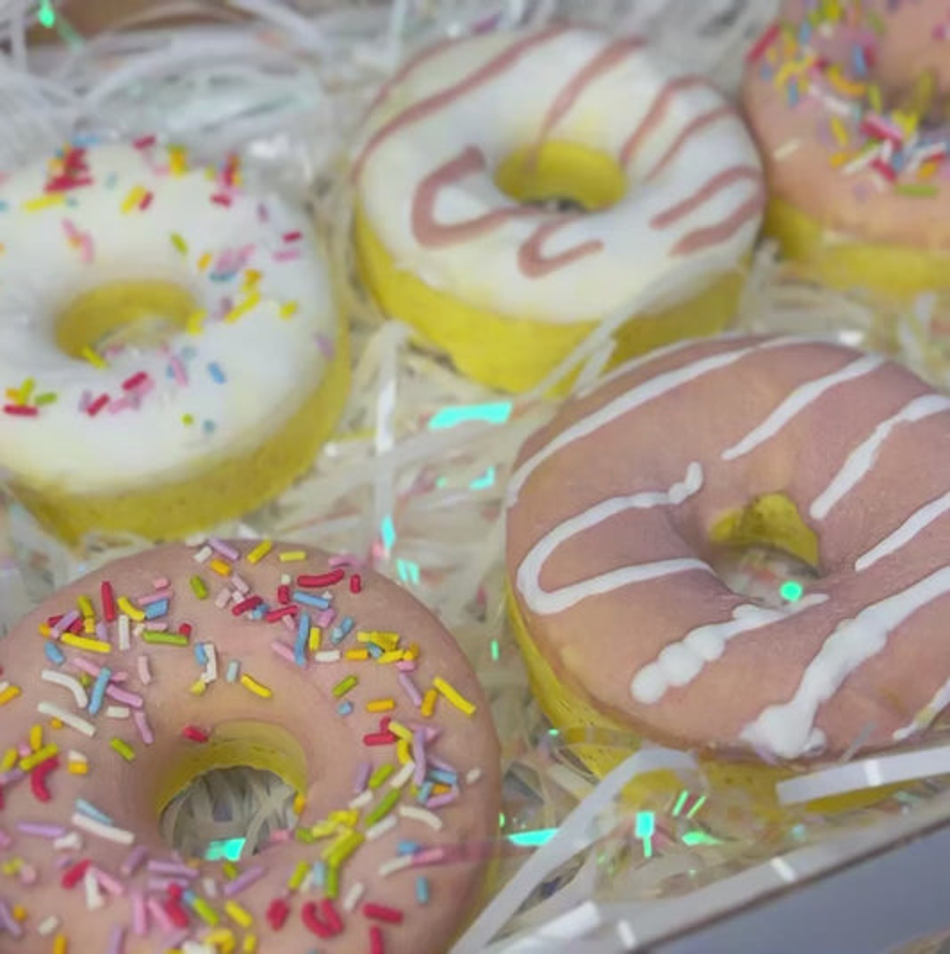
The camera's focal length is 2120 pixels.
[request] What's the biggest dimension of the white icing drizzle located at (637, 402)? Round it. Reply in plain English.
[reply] around 5cm
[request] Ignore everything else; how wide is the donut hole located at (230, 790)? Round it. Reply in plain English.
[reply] roughly 2cm
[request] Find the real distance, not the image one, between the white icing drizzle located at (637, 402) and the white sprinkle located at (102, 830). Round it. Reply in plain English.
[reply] Around 10cm, point to point.
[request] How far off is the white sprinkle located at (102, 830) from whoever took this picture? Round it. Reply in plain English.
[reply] The depth is 27cm.
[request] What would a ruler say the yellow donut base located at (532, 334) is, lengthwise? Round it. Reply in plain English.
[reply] My estimate is 6cm.
